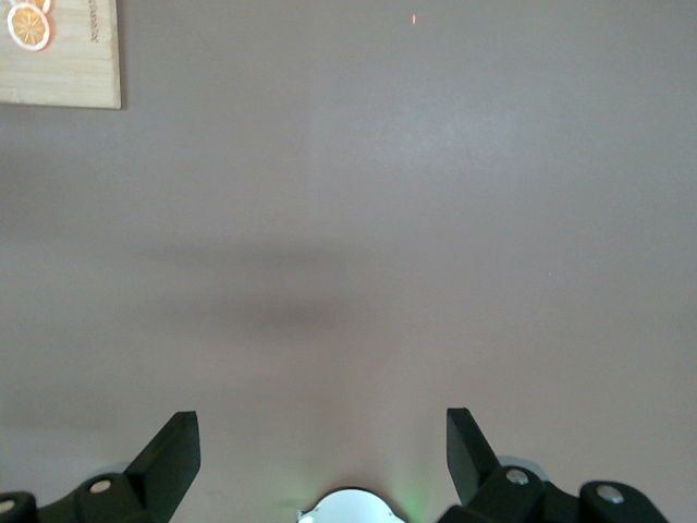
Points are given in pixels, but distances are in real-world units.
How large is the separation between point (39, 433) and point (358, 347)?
574 millimetres

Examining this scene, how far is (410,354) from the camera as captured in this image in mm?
664

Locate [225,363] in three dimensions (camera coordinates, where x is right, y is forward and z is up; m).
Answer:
(-0.203, 0.680, -0.162)

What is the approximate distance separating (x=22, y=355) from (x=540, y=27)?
94.0 cm

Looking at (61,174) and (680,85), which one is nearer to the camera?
(680,85)

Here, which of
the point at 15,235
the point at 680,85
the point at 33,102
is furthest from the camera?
the point at 15,235

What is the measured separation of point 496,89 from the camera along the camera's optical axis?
58.5 centimetres

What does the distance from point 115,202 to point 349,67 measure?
40.2 centimetres

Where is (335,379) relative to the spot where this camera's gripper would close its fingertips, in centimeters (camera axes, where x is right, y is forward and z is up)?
(-1.4, 51.4, -12.8)

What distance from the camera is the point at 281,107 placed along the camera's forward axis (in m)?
0.602

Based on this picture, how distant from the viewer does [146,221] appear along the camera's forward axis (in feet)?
2.105

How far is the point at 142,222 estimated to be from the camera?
64.2cm

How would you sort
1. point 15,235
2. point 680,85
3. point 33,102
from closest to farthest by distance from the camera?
point 680,85, point 33,102, point 15,235

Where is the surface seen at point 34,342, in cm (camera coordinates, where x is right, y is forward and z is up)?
(-52.2, 68.7, -13.1)

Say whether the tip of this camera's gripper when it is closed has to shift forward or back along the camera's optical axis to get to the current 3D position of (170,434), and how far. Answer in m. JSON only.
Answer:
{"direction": "back", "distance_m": 0.034}

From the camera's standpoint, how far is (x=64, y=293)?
66.9cm

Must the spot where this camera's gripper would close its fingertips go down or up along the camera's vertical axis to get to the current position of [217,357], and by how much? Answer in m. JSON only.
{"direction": "down", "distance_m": 0.093}

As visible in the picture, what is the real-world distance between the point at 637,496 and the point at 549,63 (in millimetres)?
616

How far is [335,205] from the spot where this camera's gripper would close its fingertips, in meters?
0.484

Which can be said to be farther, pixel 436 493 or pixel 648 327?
pixel 436 493

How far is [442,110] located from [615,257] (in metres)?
0.337

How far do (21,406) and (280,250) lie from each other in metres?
0.530

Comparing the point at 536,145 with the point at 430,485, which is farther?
the point at 430,485

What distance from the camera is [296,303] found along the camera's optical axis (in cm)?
65.6

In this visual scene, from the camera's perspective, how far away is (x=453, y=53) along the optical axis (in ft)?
1.897

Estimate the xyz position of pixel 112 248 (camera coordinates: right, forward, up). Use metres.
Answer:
(-0.371, 0.651, 0.022)

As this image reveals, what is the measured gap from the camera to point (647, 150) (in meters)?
0.591
